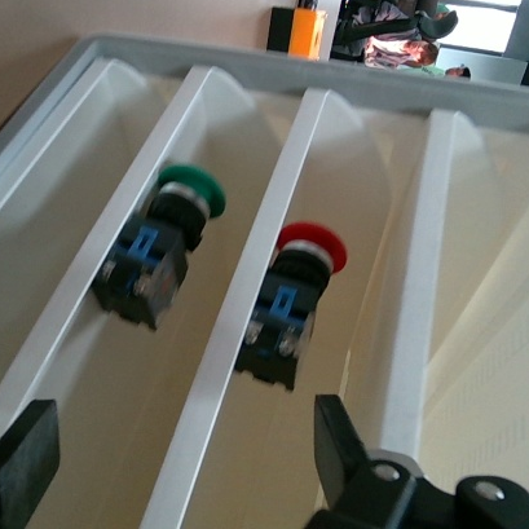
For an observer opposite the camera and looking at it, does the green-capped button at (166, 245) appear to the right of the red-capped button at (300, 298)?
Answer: yes
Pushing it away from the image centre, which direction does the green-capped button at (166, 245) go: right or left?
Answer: left
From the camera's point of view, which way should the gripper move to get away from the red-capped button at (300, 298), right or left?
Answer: left
